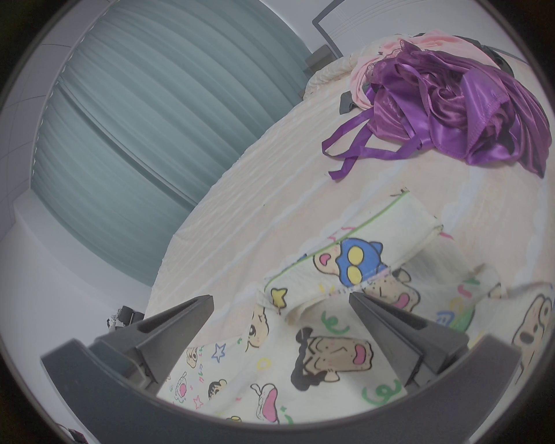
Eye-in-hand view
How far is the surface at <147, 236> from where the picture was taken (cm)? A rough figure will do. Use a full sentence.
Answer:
From the lens, the surface at <147, 236> is about 130 cm away.
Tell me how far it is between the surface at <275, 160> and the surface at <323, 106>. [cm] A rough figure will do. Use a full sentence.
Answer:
In the real scene, the surface at <275, 160> and the surface at <323, 106> are separated by 28 cm, point to point.
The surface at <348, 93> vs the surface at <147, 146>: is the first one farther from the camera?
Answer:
No.
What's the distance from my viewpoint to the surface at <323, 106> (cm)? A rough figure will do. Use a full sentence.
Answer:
From where the picture was taken, the surface at <323, 106> is about 42 cm away.
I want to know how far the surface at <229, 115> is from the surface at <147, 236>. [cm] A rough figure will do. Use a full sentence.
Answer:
As the crow flies, the surface at <229, 115> to the surface at <147, 236> is 146 cm.
